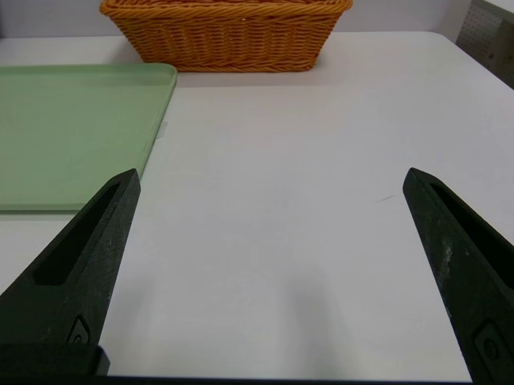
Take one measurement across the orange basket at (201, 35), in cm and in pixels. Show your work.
Physical span ≈ 24.2 cm
Edge pixels: (125, 36), (328, 36)
Apparent span = 328 − 125 = 203 px
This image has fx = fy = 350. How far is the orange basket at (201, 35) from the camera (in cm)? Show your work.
Depth = focal length × physical span / apparent span = 350 × 24.2 / 203 = 41.7 cm
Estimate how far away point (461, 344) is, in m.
0.084
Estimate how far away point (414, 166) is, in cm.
29.9
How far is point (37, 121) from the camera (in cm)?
36.6
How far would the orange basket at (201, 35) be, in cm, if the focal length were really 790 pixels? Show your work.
Depth = focal length × physical span / apparent span = 790 × 24.2 / 203 = 94.2 cm
